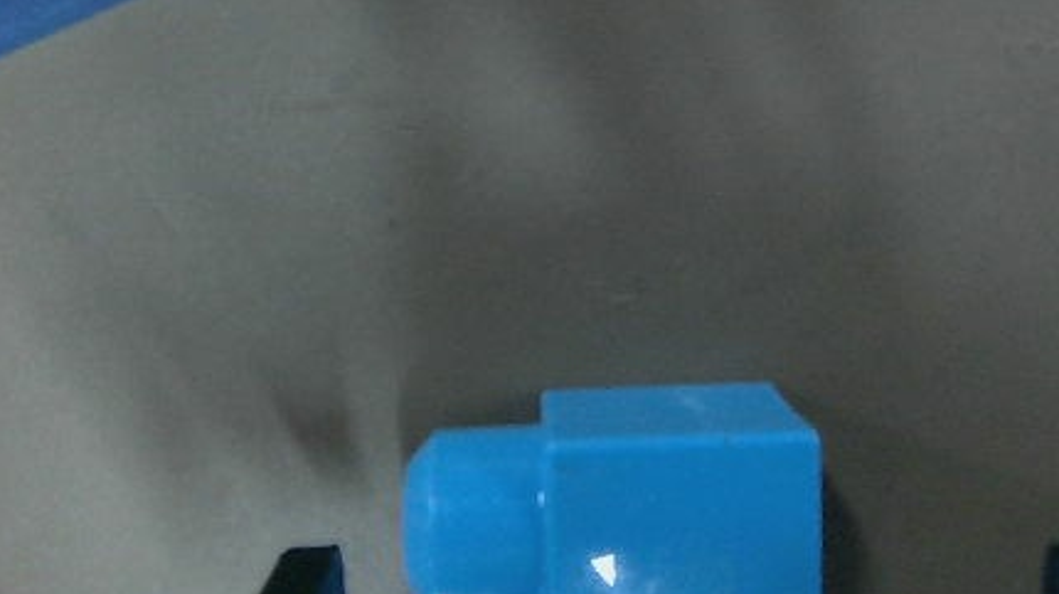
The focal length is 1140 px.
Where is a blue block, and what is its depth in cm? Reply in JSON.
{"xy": [646, 521], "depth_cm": 15.4}
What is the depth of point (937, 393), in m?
0.189
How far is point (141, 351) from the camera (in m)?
0.178
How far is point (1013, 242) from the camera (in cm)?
18.9
